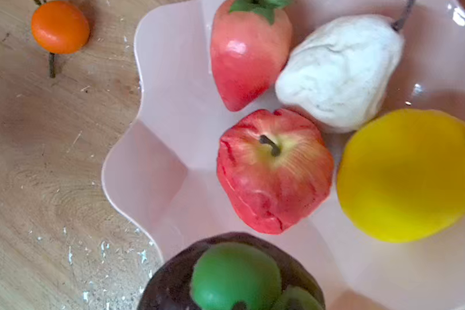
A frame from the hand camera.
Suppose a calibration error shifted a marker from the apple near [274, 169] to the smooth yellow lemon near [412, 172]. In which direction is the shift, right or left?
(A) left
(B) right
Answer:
B
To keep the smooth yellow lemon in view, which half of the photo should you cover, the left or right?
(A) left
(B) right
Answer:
A
